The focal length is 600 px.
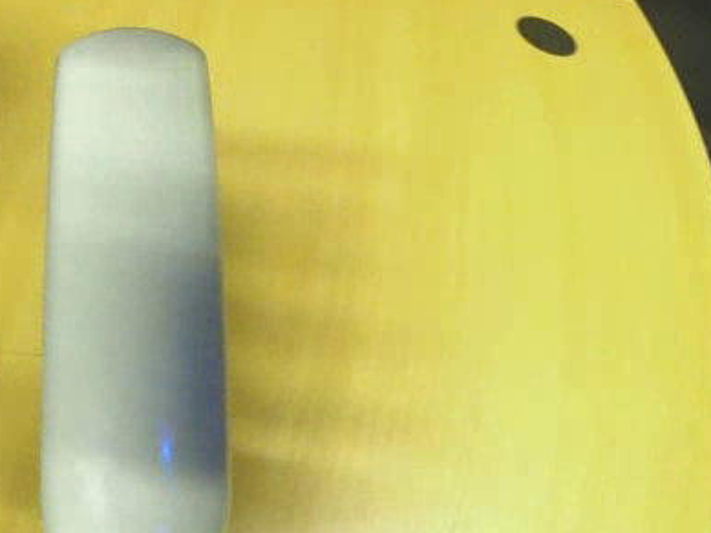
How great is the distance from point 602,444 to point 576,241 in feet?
0.285

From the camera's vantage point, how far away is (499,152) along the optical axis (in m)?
0.236

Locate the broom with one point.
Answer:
(134, 351)

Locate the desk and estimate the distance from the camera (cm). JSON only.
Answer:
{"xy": [448, 389], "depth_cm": 19.6}

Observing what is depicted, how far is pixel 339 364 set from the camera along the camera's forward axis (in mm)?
192

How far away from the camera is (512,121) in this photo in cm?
24.4

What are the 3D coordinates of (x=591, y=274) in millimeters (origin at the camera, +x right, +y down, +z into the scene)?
(98, 1, 224)

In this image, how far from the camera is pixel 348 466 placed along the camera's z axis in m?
0.180

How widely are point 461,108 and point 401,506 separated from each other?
0.176 m

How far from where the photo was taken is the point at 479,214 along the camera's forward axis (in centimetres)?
22.2

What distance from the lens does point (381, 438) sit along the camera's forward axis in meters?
0.186

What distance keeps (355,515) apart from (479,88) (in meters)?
0.201

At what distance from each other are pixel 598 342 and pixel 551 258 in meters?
0.040

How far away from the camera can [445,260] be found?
0.211 m

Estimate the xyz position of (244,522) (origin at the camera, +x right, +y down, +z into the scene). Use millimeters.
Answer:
(-30, 92, 167)

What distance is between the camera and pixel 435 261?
209 mm
